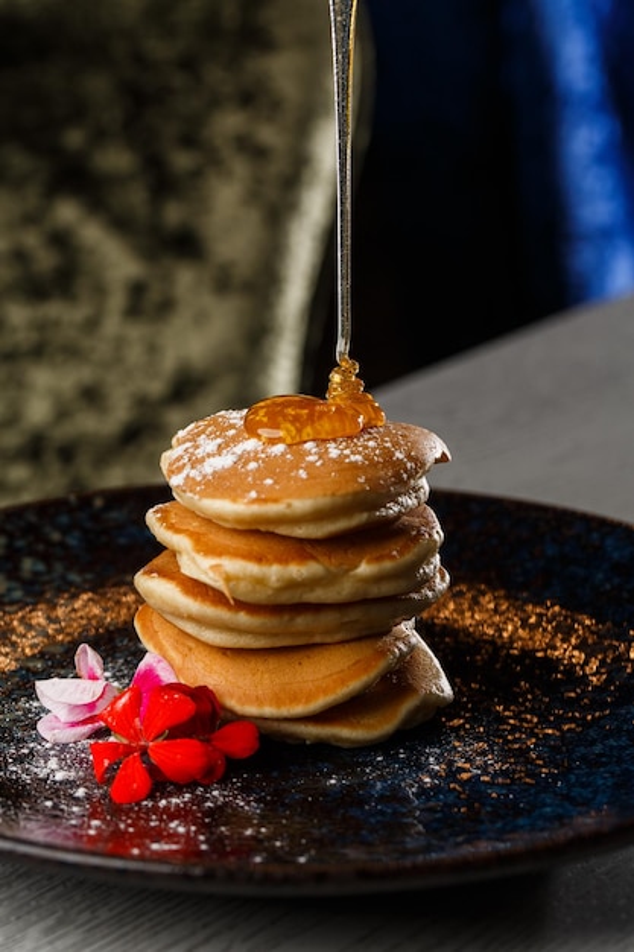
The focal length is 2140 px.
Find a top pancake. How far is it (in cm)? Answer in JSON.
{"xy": [298, 475], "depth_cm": 56.8}
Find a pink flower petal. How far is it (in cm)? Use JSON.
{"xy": [73, 697], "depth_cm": 58.6}
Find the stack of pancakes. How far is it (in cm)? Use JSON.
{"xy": [298, 578], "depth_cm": 56.7}
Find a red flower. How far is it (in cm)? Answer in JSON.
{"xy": [166, 739], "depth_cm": 56.0}
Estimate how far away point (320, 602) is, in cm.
57.9
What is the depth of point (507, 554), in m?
0.704
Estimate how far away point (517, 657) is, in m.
0.635
